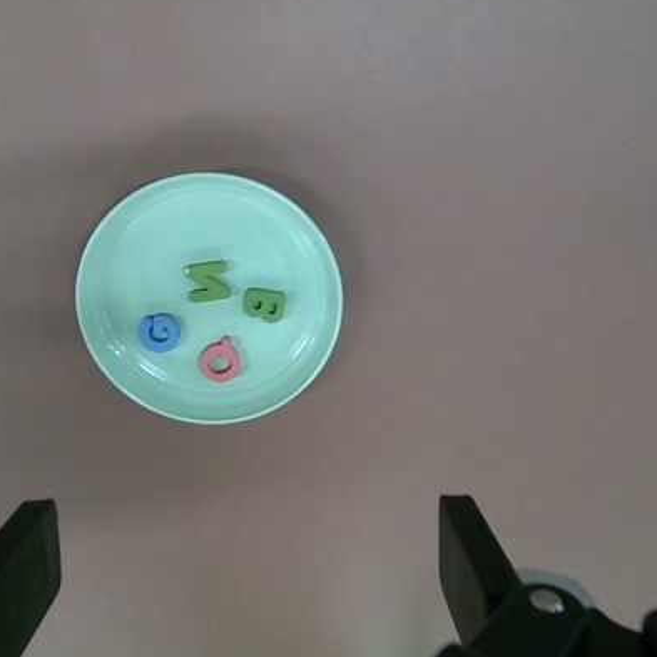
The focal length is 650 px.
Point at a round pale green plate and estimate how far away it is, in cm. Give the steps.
Pixel: (181, 221)
Edge pixels: (77, 299), (341, 299)
Apparent span = 341 - 77 = 264 px
Physical span ≈ 19.7 cm
Depth = focal length * physical span / apparent span = 650 * 19.7 / 264 = 48.5 cm
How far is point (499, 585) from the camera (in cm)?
11.2
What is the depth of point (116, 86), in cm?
46.1
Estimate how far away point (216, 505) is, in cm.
56.0
